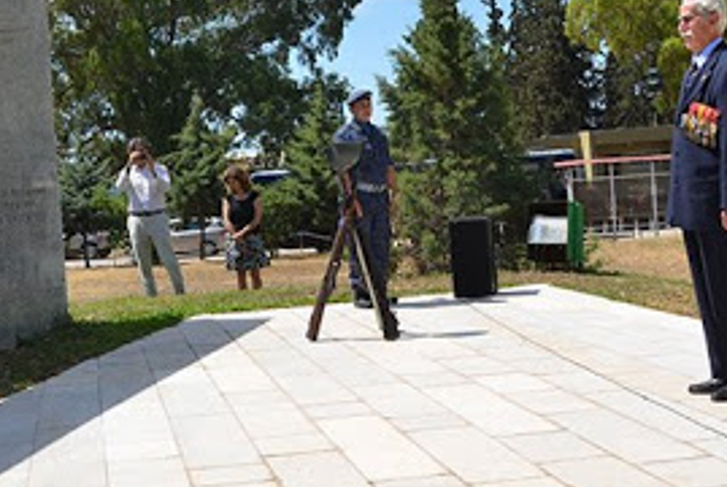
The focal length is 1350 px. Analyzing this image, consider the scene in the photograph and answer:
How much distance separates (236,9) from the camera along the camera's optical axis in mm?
41179

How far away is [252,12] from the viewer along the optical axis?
41.6 m

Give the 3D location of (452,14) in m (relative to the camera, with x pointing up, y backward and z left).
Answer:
(3.06, -18.22, -1.18)

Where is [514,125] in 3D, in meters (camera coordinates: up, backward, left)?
(1.61, -18.78, -2.04)

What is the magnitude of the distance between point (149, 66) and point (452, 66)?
22239 mm

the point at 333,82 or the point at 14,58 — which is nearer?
the point at 14,58

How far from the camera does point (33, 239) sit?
11.3m

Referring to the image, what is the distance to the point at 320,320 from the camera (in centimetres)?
998

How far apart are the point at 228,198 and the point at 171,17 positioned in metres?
26.2

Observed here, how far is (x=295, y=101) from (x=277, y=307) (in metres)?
30.9

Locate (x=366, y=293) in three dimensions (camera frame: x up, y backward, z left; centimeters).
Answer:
(-43, -1189, -1)

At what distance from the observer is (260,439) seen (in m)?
6.57

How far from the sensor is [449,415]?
691 centimetres

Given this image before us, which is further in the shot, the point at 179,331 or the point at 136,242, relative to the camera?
the point at 136,242

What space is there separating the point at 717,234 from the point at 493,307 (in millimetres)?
4681

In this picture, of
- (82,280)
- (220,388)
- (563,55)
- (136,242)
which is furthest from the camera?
(563,55)

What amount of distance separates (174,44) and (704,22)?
3443 cm

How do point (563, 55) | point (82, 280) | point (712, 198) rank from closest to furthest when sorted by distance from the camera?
1. point (712, 198)
2. point (82, 280)
3. point (563, 55)

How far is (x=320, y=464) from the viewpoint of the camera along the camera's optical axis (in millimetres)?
5995

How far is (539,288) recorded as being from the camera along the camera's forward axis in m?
12.7

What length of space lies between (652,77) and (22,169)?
49.7 meters

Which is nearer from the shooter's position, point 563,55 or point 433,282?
point 433,282

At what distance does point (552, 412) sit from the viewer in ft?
22.5
